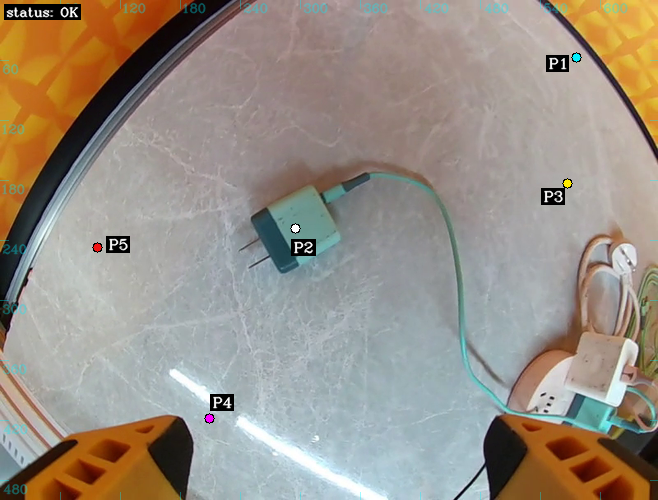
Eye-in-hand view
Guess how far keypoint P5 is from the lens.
21.0 cm

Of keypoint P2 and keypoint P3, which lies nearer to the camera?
keypoint P2

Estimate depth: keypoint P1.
27.9 cm

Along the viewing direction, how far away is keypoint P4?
22.2 cm

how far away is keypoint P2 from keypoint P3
26.4 cm

